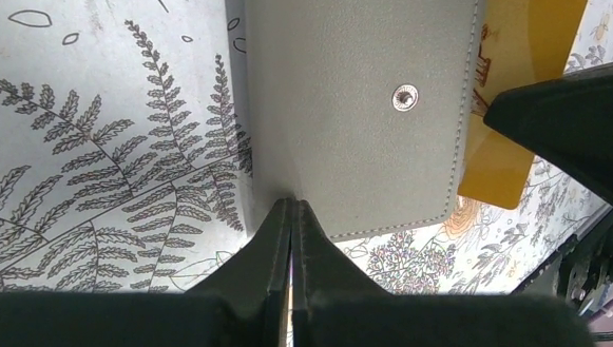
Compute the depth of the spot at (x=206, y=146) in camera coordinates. Around 0.142 m.
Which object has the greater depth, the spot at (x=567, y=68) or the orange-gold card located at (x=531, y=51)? The spot at (x=567, y=68).
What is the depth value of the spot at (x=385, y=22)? Around 0.133 m.
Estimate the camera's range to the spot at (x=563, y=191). Around 0.360 m.
